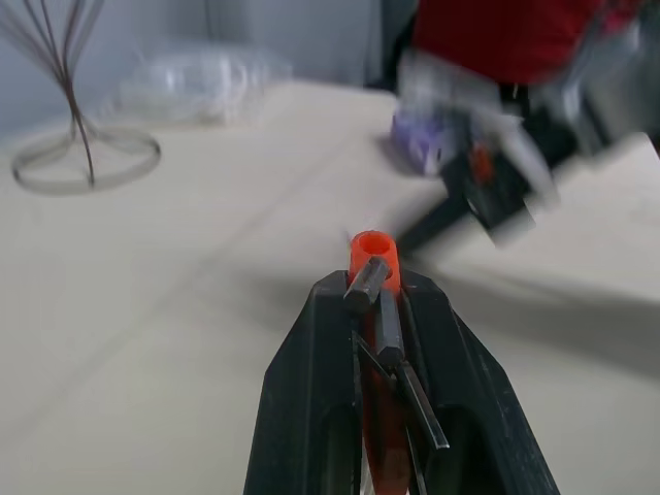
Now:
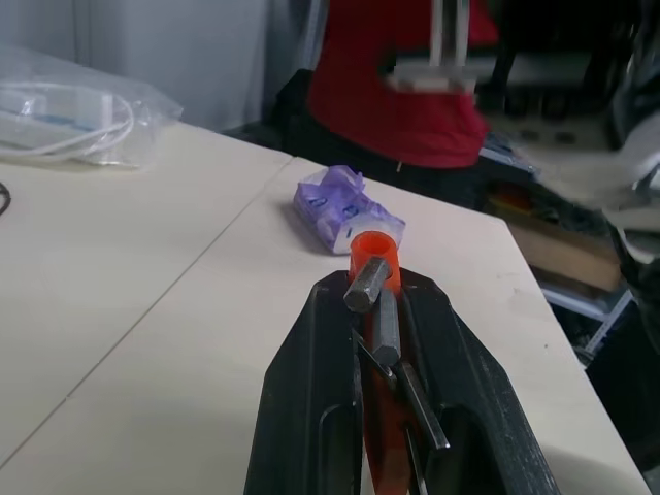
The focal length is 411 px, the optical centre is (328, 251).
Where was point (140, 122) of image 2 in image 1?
[253, 82]
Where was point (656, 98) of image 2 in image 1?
moved
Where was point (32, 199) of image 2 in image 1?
[176, 153]
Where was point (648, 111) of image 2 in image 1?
moved
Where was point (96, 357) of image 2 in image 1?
[216, 255]
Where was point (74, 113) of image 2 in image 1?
[202, 83]
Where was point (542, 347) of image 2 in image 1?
out of view
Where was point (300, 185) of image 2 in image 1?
[394, 116]
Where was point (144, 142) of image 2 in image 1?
[257, 98]
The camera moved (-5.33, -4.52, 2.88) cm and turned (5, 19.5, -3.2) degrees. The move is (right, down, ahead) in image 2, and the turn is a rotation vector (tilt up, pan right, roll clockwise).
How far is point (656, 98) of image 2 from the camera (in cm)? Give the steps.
Match in image 1: it moved, so can't triangulate
Depth by eye ≈ 11.4 cm
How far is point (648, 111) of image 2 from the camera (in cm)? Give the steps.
Match in image 1: it moved, so can't triangulate
Depth by eye ≈ 11.7 cm
